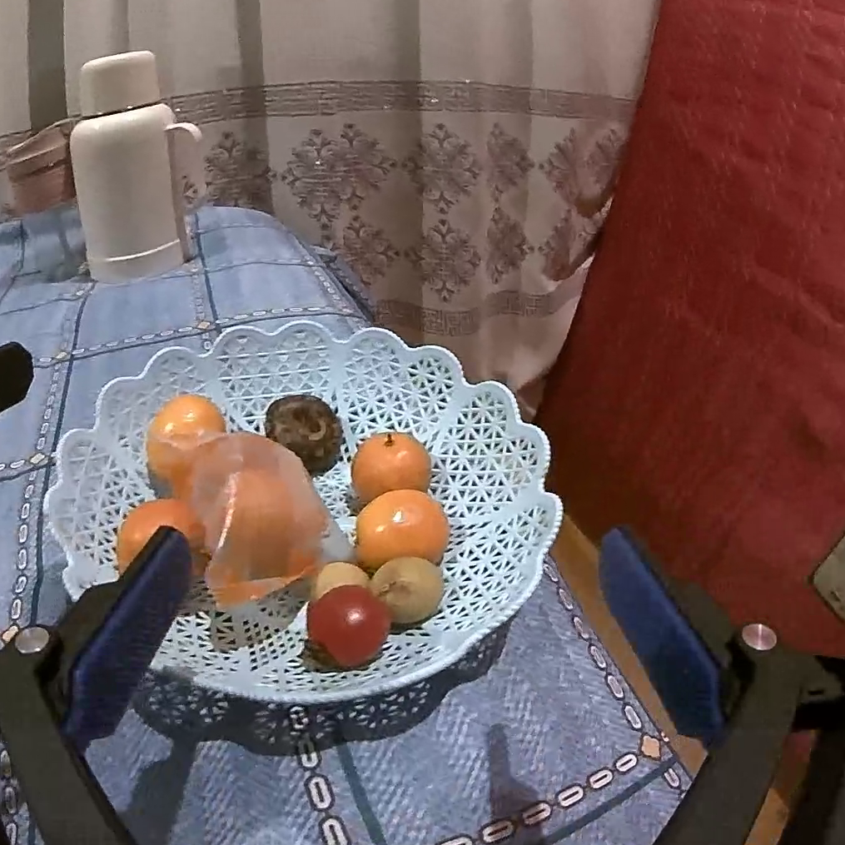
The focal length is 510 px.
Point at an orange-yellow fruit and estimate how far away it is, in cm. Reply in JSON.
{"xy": [398, 524], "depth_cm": 20.6}
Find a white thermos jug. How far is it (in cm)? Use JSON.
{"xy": [135, 156], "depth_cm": 42.8}
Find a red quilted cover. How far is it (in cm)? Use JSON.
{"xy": [819, 318], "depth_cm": 56.9}
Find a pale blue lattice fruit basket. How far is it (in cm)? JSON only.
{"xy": [490, 460], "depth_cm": 24.3}
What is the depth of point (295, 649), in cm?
17.6
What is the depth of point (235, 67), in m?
0.625
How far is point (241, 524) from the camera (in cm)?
17.5
